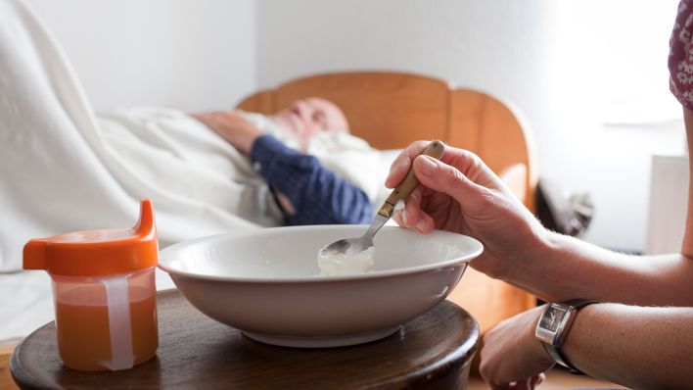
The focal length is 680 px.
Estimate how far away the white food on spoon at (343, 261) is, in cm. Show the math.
Opposite edges: (317, 265), (374, 259)
Real span parallel to the image plane: about 4.9 cm
Span in pixels = sqrt((374 - 317)^2 + (265 - 259)^2) = 57 px
Distance = focal length * real span / span in pixels = 680 * 4.9 / 57 = 58.5 cm
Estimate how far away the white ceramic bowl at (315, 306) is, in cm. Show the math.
Opposite edges: (159, 254), (480, 254)
Real span parallel to the image plane: about 21.8 cm
Span in pixels = 480 - 159 = 321 px
Distance = focal length * real span / span in pixels = 680 * 21.8 / 321 = 46.2 cm
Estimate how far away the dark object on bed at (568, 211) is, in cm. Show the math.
Opposite edges: (535, 195), (594, 215)
Real span parallel to the image plane: about 14.3 cm
Span in pixels = sqrt((594 - 535)^2 + (215 - 195)^2) = 62 px
Distance = focal length * real span / span in pixels = 680 * 14.3 / 62 = 156.8 cm
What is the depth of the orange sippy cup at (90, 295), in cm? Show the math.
Opposite edges: (142, 199), (142, 363)
Real span parallel to the image plane: about 10.7 cm
Span in pixels = 363 - 199 = 164 px
Distance = focal length * real span / span in pixels = 680 * 10.7 / 164 = 44.4 cm
